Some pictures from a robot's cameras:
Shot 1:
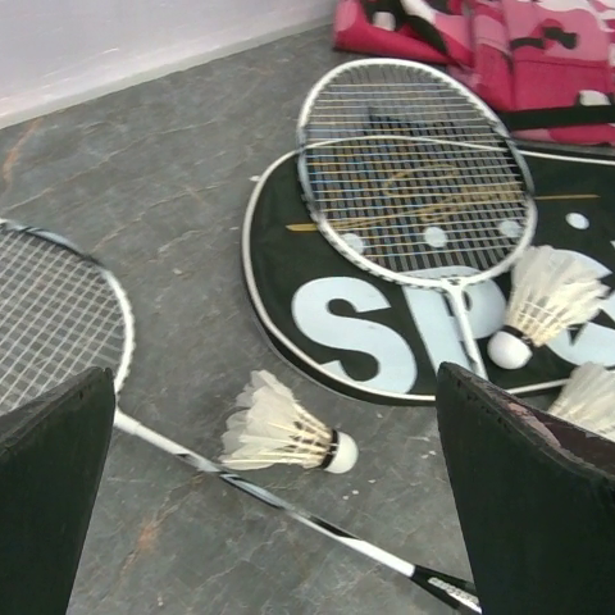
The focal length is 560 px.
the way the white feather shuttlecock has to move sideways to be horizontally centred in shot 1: left.
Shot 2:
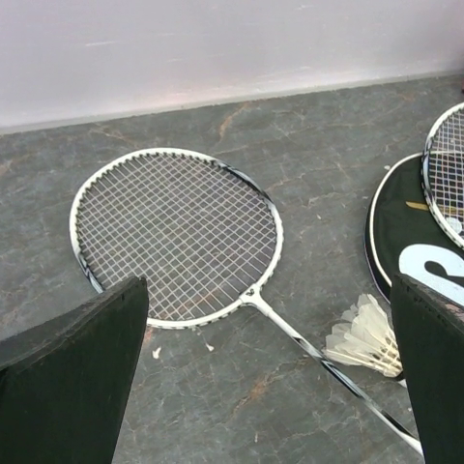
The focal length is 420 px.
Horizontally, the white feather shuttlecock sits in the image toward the right.
